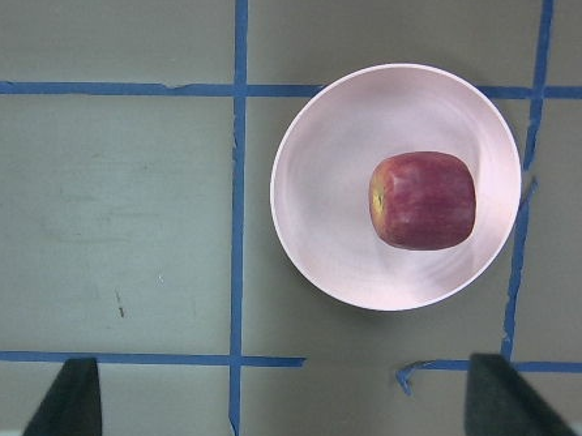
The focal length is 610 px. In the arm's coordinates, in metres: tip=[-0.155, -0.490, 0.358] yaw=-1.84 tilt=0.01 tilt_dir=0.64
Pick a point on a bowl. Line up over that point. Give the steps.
Bowl: at (379, 112)
Where the gripper would land: (265, 184)
Error right in the picture ~ 0.091 m
Error up in the picture ~ 0.057 m
Picture right, in the arm's axes = (cos(yaw), sin(yaw)) = (cos(-1.84), sin(-1.84)) = (-0.266, -0.964)
Picture up, in the arm's axes = (-sin(yaw), cos(yaw)) = (0.964, -0.266)
Move = error right * picture right + error up * picture up = 0.091 * (-0.266, -0.964) + 0.057 * (0.964, -0.266) = (0.031, -0.103) m
New position = tip + move = (-0.155, -0.490) + (0.031, -0.103) = (-0.124, -0.593) m
Length of the move = sqrt(0.031**2 + (-0.103)**2) = 0.108 m
Lined up to begin with (within 0.02 m)? 0.108 >= 0.02, so no
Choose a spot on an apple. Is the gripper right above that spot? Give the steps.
Apple: at (423, 195)
Where the gripper would land: (265, 184)
Error right in the picture ~ 0.111 m
Error up in the picture ~ 0.001 m
Picture right, in the arm's axes = (cos(yaw), sin(yaw)) = (cos(-1.84), sin(-1.84)) = (-0.266, -0.964)
Picture up, in the arm's axes = (-sin(yaw), cos(yaw)) = (0.964, -0.266)
Move = error right * picture right + error up * picture up = 0.111 * (-0.266, -0.964) + 0.001 * (0.964, -0.266) = (-0.029, -0.107) m
New position = tip + move = (-0.155, -0.490) + (-0.029, -0.107) = (-0.184, -0.597) m
Length of the move = sqrt((-0.029)**2 + (-0.107)**2) = 0.111 m
Lined up (within 0.02 m)? 0.111 >= 0.02, so no
